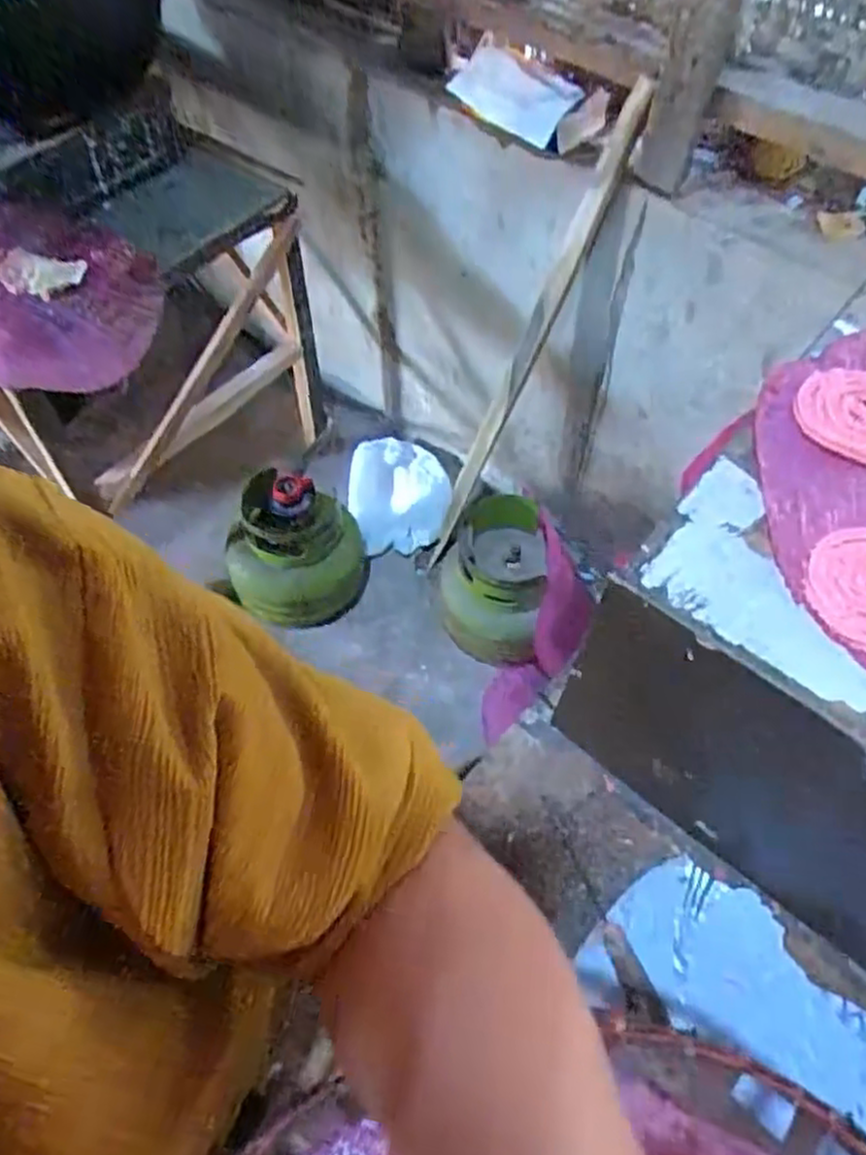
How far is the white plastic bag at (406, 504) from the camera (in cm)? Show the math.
Opposite edges: (399, 439), (400, 555)
True size: about 26.5 cm
Size in pixels = sqrt((400 - 399)^2 + (555 - 439)^2) = 116 px
Focal length: about 760 px
Depth = focal length * true size / size in pixels = 760 * 26.5 / 116 = 173.6 cm
